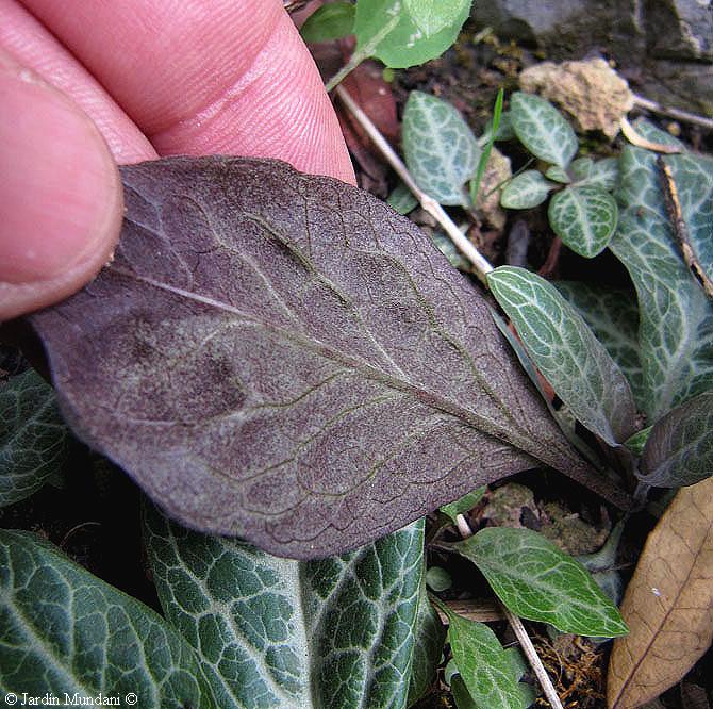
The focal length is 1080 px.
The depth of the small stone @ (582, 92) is 5.6 in.
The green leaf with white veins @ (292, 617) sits 4.1 in from the camera.
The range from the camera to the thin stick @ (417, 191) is 5.4 in.
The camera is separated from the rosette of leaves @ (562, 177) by 5.4 in.
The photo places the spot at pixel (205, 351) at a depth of 3.7 in.
